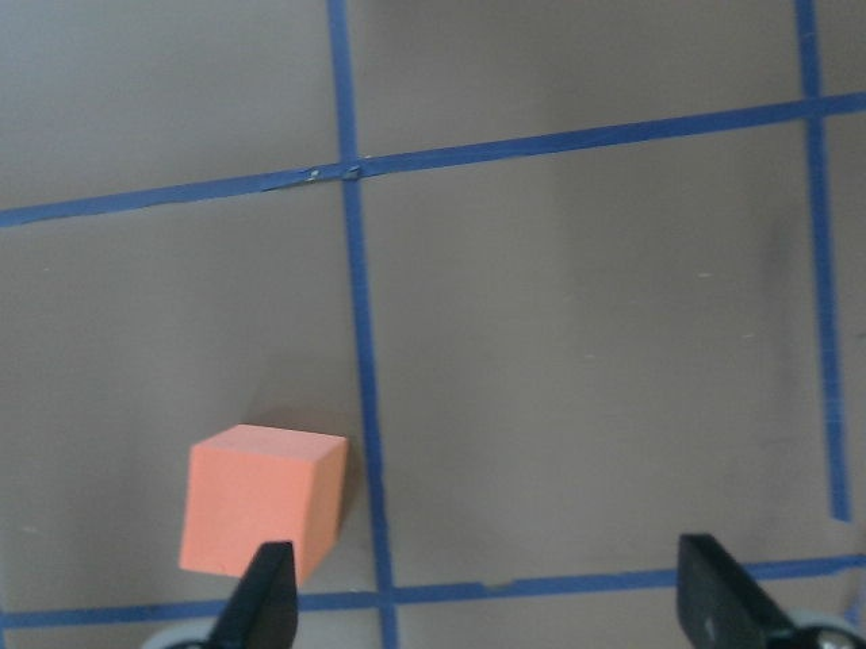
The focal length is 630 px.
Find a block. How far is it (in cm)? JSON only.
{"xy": [263, 486], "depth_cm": 29.2}
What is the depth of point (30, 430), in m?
0.367
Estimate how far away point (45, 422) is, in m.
0.366
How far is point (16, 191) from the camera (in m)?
0.362
